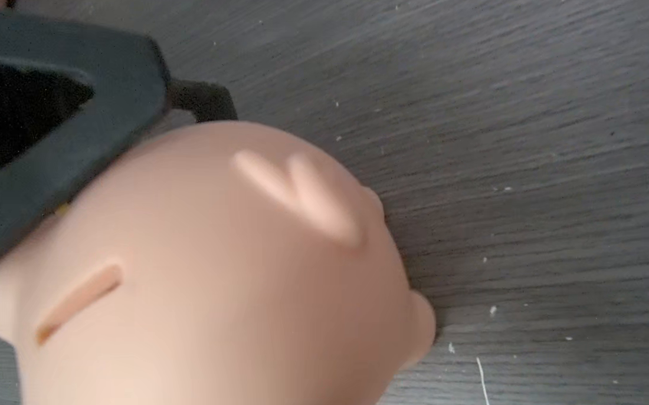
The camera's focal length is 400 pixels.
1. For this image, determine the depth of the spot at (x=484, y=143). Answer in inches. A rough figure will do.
About 6 inches
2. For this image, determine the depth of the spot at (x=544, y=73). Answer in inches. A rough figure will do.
About 5 inches
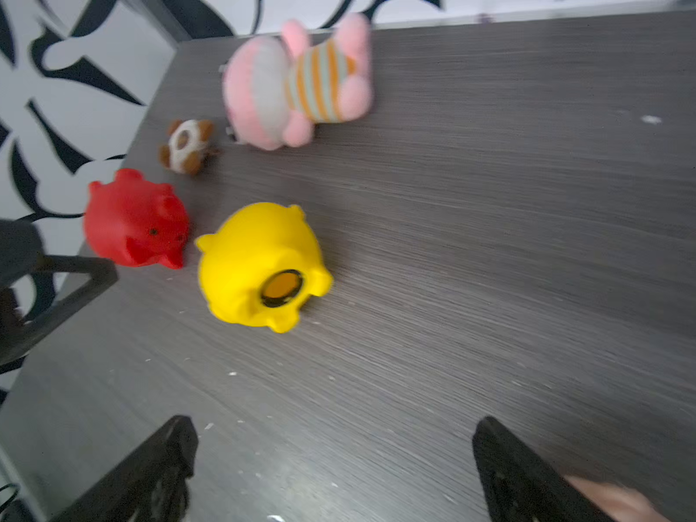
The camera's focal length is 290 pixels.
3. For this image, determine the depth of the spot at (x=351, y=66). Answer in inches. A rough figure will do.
About 12 inches
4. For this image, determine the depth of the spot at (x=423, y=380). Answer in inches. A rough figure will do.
About 10 inches
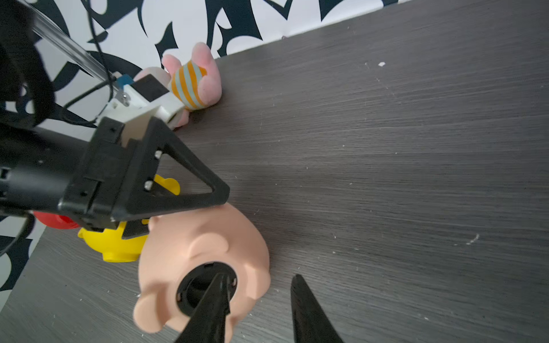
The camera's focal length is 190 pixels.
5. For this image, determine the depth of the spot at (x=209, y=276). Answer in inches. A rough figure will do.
About 5 inches
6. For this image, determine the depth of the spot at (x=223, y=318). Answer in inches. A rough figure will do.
About 3 inches
